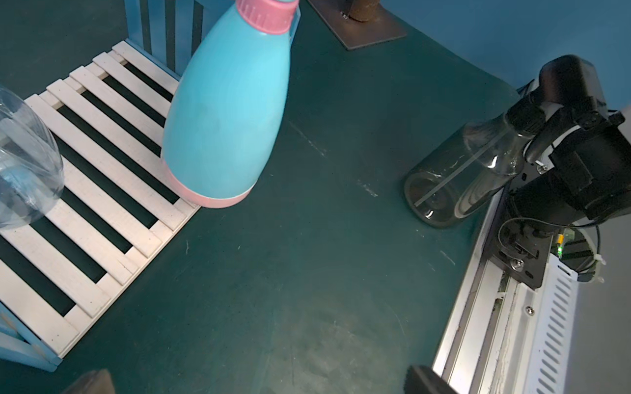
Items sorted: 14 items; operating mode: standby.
> Given the surface at <101, 213> and the surface at <483, 144>, return the one closer to the camera.
The surface at <101, 213>.
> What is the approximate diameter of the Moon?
The Moon is approximately 3,474 kilometres in diameter.
> Let me know the depth of the surface at <283, 349>. Give it in centimetres.
Maybe 29.8cm.
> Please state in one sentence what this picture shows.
The picture shows a dark green work surface holding a slatted rack, several bottles or clear containers, and black robotic equipment mounted beside a metal rail.
> The teal bottle at pixel <222, 123> closer than the surface at <112, 210>? Return a boolean.
True
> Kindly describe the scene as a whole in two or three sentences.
A dark green surface fills most of the view, with a white slatted rack with blue ends on the left, on which a blue and pink bottle and a clear, rounded object appear to rest. On the right, a dark transparent bottle is beside black robotic equipment and a pale metal rail. A brown metal base is partly visible at the top, in front of a blue background.
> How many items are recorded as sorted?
The record states that 14 items have been sorted.
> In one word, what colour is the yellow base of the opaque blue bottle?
Pink.
